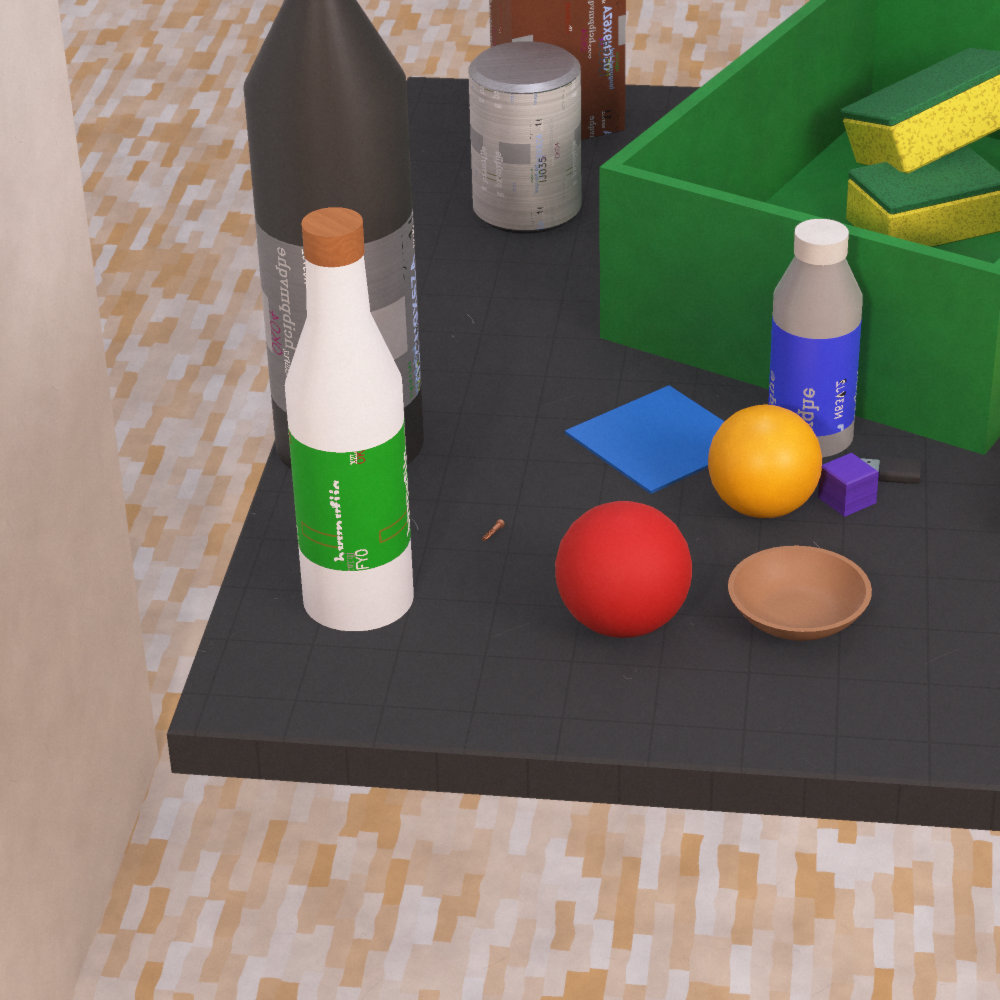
Estimate how far from the lens point (311, 745) is. (Unit: m)
Answer: 1.27
Find the distance between the ball at (765, 461) and the camera. (Unit: m)
Answer: 1.38
Calculate the distance from the block at (848, 484) to the can at (525, 136). (Unit: m)
Answer: 0.38
